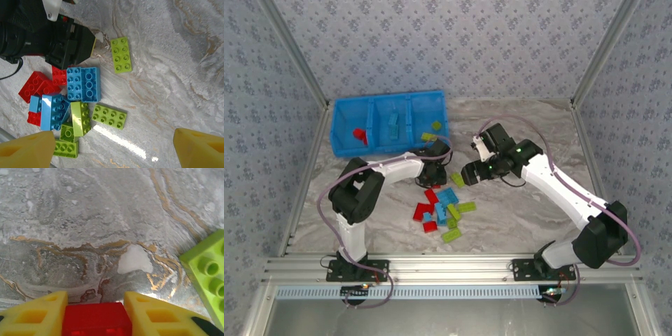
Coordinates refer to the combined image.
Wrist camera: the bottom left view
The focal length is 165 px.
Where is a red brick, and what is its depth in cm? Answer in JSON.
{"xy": [96, 322], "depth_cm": 7.6}
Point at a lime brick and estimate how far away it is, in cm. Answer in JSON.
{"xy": [209, 271], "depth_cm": 9.2}
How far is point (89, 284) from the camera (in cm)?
9.5
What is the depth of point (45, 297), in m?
0.08
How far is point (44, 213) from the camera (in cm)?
8.4
